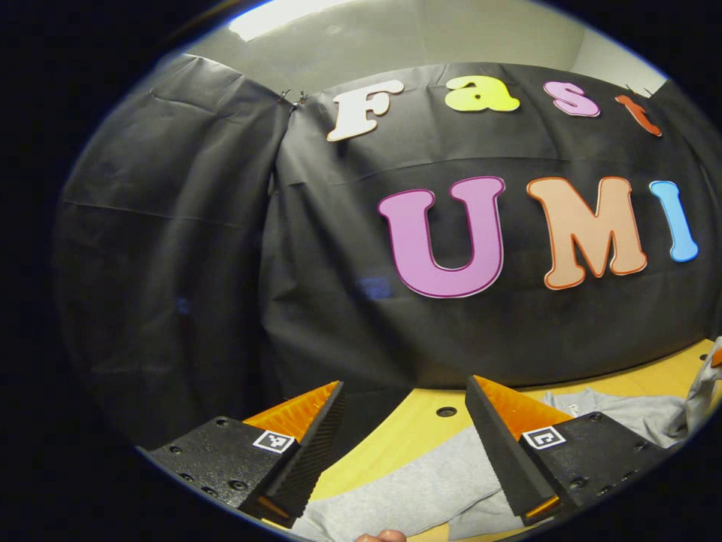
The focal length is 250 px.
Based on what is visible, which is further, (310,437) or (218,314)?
(218,314)

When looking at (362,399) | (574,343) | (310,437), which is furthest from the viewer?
(362,399)

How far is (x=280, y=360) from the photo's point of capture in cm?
67.0

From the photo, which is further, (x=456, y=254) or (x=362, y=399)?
(x=362, y=399)

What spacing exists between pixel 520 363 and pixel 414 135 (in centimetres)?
77.6

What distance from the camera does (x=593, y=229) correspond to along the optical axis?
0.379m

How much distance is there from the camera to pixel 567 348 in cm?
42.2

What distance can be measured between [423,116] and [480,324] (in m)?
0.700

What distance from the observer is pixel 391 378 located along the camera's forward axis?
0.647m

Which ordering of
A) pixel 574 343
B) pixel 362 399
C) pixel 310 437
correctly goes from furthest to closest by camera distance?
pixel 362 399
pixel 574 343
pixel 310 437

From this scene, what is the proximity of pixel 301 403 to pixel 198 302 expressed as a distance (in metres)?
0.520

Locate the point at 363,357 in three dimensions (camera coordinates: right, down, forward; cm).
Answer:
(0.0, 28.5, 65.8)

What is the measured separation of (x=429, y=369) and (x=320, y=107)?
1094mm

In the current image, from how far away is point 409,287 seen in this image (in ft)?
1.976

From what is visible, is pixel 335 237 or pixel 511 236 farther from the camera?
pixel 335 237

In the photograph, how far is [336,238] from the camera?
0.655 metres

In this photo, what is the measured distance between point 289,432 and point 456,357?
1.932ft

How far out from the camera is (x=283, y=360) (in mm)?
669

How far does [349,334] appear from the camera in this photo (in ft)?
2.175

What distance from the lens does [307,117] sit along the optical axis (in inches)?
28.81

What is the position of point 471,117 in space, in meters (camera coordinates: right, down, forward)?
(0.293, -0.520, 0.514)

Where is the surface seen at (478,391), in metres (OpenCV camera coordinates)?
(0.061, 0.076, 0.105)

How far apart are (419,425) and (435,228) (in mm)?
541
